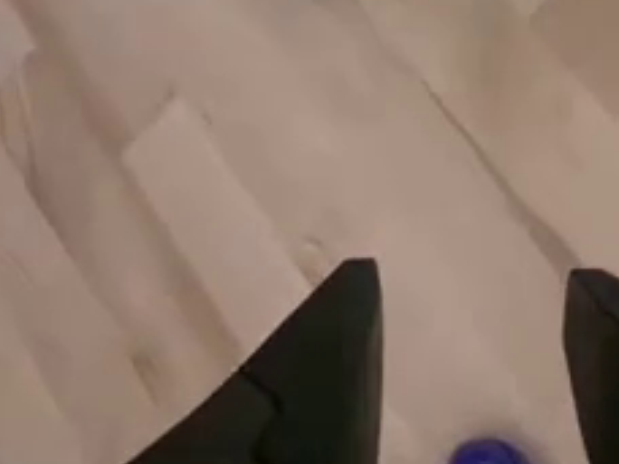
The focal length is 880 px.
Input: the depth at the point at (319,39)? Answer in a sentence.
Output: The point at (319,39) sits about 15.1 inches away.
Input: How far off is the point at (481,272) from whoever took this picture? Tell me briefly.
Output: Close to 13.7 inches.
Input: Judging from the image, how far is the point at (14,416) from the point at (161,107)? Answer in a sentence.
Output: That's roughly 6.5 inches.
